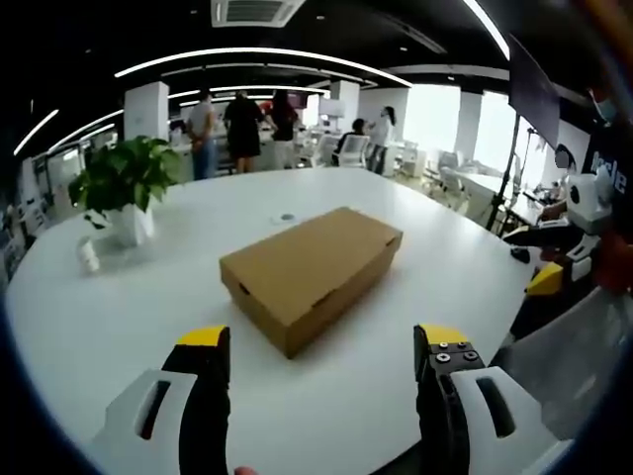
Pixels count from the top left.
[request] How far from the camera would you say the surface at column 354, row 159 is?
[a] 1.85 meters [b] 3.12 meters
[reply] [b] 3.12 meters
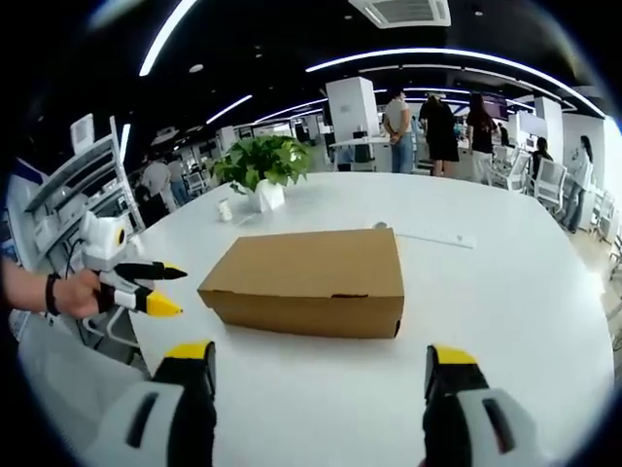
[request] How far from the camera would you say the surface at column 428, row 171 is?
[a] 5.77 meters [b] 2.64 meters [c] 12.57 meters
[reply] [b] 2.64 meters
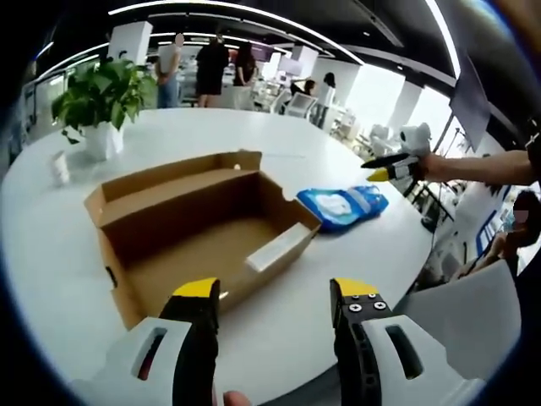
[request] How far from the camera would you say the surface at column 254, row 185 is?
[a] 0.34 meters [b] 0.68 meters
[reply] [a] 0.34 meters
